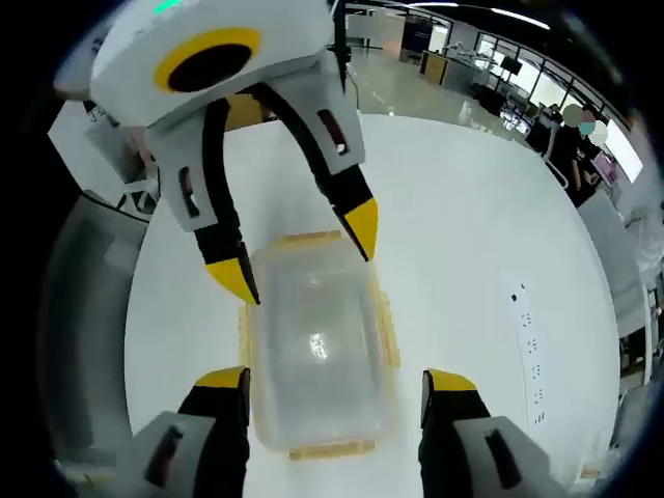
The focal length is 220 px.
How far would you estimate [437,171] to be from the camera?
0.35m

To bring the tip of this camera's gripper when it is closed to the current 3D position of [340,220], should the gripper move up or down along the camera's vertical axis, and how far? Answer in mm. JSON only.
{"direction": "up", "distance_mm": 80}

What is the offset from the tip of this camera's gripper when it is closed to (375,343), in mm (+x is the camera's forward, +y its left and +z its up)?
(91, -33, -28)

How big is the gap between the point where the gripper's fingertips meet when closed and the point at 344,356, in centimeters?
9.4

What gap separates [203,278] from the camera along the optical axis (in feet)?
0.82

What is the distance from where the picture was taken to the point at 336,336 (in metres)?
0.22

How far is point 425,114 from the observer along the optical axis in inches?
83.90

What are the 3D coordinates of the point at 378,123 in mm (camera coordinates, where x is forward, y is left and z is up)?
(428, -105, 332)

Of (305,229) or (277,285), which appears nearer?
(277,285)

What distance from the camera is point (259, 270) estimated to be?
25.6 centimetres

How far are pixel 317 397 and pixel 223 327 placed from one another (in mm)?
131

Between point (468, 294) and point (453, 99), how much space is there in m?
4.38

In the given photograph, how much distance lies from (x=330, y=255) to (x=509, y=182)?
47.5 centimetres

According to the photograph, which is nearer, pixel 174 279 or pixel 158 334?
pixel 158 334

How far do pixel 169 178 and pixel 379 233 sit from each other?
247 millimetres

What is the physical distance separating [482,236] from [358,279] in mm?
220

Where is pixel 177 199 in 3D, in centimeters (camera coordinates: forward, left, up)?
(8.2, 7.5, 3.2)

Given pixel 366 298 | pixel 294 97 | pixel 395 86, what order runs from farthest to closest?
pixel 395 86
pixel 366 298
pixel 294 97

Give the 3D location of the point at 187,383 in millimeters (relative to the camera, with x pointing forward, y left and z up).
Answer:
(187, 173, -140)

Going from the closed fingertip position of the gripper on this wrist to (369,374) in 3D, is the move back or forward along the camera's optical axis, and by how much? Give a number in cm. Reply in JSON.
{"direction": "forward", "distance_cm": 7.6}

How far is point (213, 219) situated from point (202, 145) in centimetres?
3.7

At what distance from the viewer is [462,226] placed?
292mm

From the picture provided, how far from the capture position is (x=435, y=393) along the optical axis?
0.237ft

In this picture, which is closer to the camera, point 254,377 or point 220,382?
point 220,382

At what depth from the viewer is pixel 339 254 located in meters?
0.27

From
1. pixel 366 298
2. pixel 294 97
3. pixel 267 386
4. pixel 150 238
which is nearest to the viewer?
pixel 294 97

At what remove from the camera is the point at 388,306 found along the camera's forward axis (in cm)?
23.7
